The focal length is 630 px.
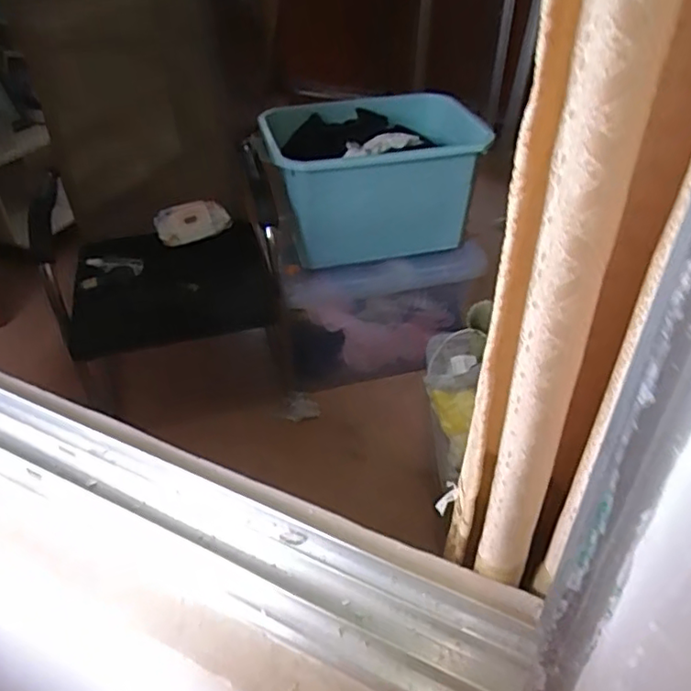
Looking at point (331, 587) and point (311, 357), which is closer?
point (331, 587)

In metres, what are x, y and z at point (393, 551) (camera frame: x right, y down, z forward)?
(0.036, 0.155, 0.471)

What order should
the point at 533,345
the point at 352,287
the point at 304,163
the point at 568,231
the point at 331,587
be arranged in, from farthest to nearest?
1. the point at 352,287
2. the point at 304,163
3. the point at 331,587
4. the point at 533,345
5. the point at 568,231

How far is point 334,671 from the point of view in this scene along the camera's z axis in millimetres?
410

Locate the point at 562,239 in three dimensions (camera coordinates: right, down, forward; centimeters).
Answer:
(9.3, -4.6, 26.9)

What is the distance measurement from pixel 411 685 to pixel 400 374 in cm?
151.5

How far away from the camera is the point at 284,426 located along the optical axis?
1.771 m

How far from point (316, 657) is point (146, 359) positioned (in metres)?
1.228

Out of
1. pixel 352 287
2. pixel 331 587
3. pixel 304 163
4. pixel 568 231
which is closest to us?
pixel 568 231

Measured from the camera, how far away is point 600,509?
0.209 m

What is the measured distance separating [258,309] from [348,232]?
31.7cm

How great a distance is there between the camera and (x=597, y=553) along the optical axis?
0.734 ft

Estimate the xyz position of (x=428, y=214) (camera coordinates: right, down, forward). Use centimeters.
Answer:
(22.2, -34.9, 167.2)

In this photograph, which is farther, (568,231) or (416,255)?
(416,255)

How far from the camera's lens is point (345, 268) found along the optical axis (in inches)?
67.56

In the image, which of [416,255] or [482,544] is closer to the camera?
[482,544]

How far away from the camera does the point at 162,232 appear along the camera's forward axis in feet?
5.775

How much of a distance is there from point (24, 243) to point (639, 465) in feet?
8.440

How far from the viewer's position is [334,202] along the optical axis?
162.1 centimetres

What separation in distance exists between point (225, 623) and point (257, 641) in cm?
2.7

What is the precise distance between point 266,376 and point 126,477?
4.177 feet

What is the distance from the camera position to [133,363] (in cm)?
152.7

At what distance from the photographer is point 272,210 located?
1596 mm
